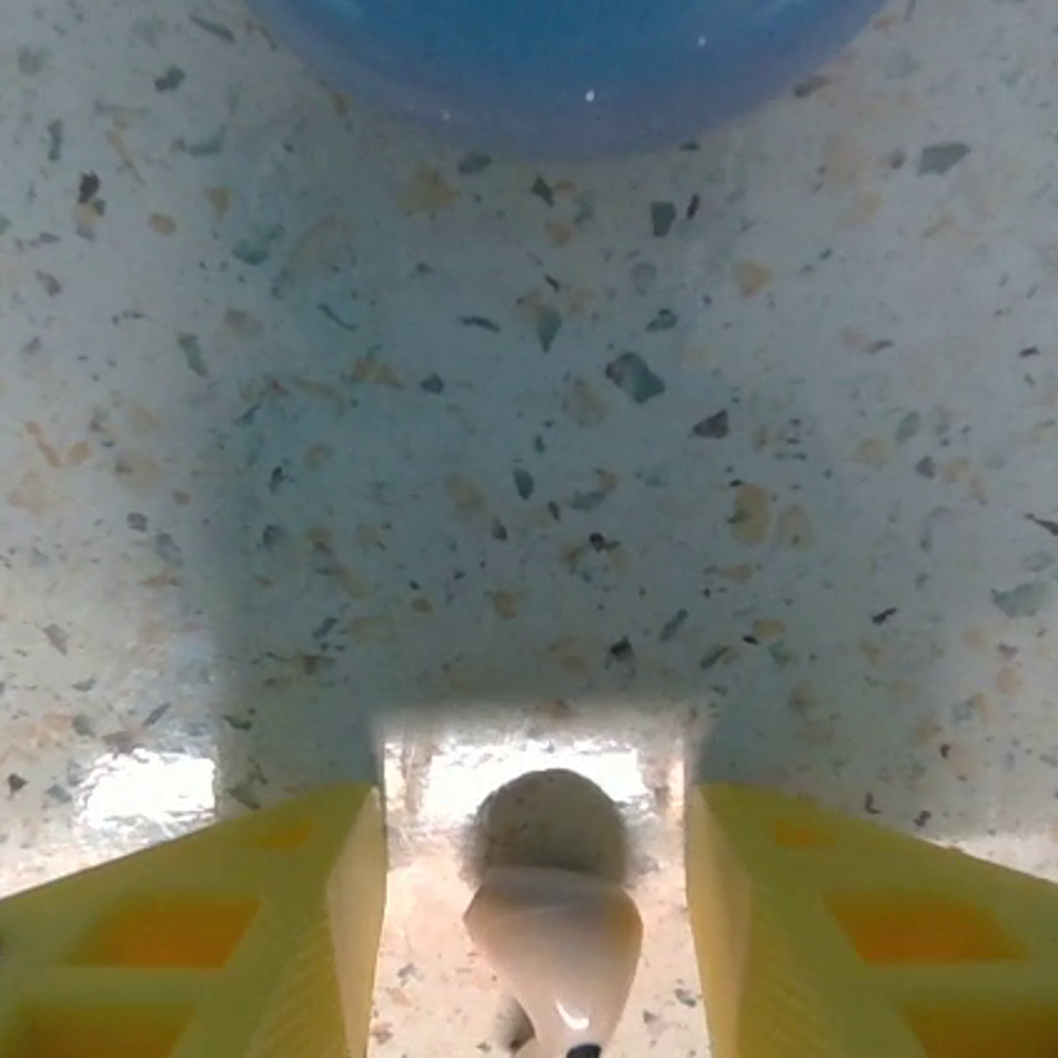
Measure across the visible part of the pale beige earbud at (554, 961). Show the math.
True size ≈ 1.3 cm
Edges: (492, 961), (637, 961)
Apparent size = 637 - 492 = 145 px
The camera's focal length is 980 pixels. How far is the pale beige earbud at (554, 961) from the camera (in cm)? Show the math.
Depth = focal length × true size / apparent size = 980 × 1.3 / 145 = 8.8 cm
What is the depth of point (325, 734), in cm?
9.1
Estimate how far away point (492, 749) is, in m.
0.091
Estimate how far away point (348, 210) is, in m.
0.075
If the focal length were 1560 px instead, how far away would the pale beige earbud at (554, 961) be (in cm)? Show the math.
Depth = focal length × true size / apparent size = 1560 × 1.3 / 145 = 14.0 cm
